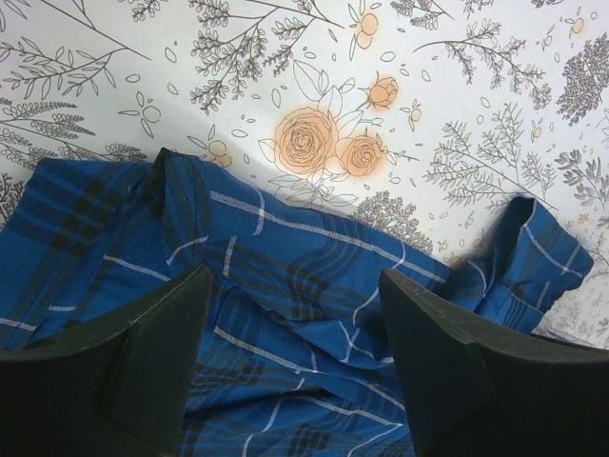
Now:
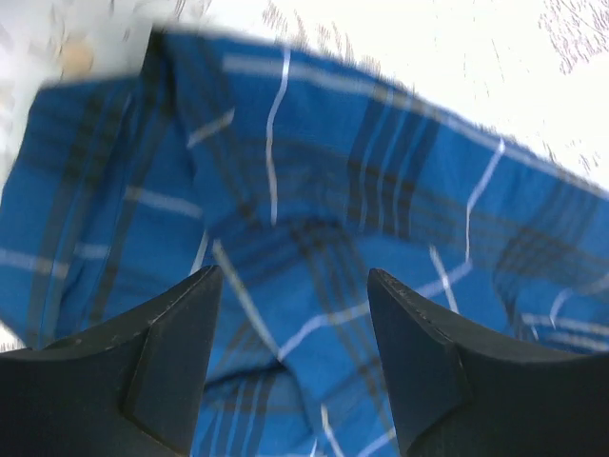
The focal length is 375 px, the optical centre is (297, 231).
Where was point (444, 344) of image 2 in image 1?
on the gripper
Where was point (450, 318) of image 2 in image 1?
on the gripper
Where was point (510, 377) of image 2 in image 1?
on the gripper
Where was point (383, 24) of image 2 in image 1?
out of view
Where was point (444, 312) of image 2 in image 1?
on the gripper
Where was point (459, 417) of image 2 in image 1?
on the gripper
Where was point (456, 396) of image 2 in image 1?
on the gripper
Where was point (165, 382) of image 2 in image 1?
on the gripper
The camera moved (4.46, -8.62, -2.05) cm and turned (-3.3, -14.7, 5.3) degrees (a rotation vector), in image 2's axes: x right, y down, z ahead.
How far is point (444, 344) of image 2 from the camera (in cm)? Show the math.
Match in image 1: it moves with the camera, so can't triangulate
Depth ≈ 7.5 cm
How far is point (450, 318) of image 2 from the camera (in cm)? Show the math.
Match in image 1: it moves with the camera, so can't triangulate
Depth ≈ 9.2 cm
